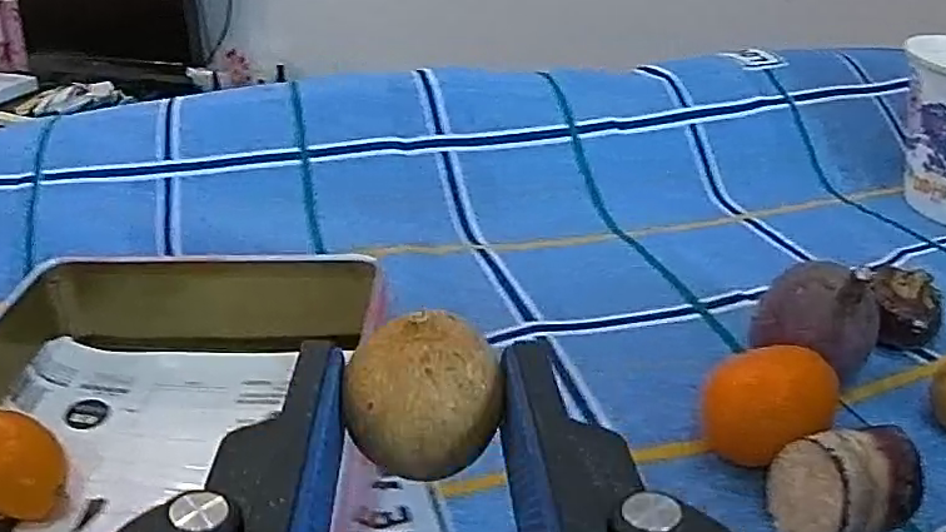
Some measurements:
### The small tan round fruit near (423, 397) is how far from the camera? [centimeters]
10.6

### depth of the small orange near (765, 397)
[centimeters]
21.7

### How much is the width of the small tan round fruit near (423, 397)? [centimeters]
2.4

